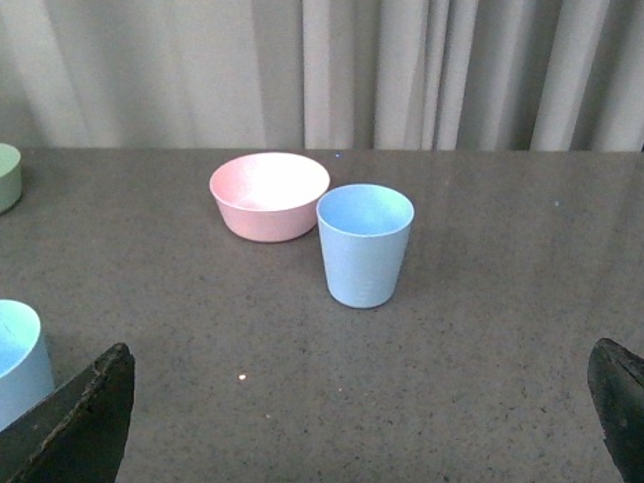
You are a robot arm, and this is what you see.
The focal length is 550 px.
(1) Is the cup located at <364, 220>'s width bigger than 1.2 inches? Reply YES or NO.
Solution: YES.
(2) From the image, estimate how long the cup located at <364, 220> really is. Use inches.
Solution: 4.1 inches.
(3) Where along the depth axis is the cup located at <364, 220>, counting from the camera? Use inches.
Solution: 18.9 inches.
